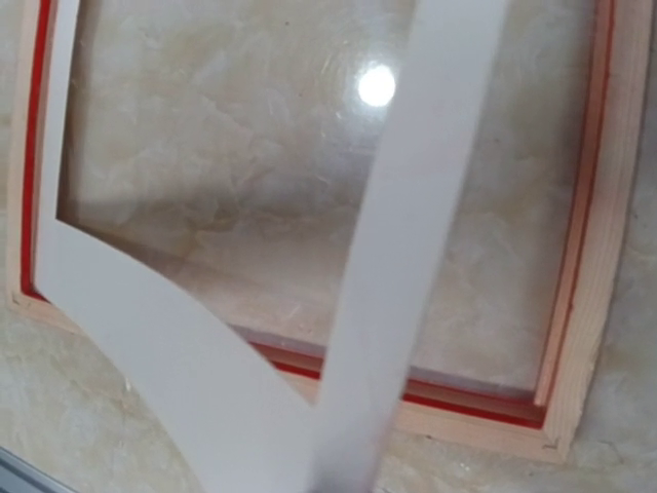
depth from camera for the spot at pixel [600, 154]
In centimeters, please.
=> around 19.6 cm
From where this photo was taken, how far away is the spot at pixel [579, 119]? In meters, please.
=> around 0.209 m
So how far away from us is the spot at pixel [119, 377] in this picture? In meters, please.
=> around 0.309 m
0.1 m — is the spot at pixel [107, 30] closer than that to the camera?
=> no
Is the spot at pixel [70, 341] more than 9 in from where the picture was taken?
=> yes
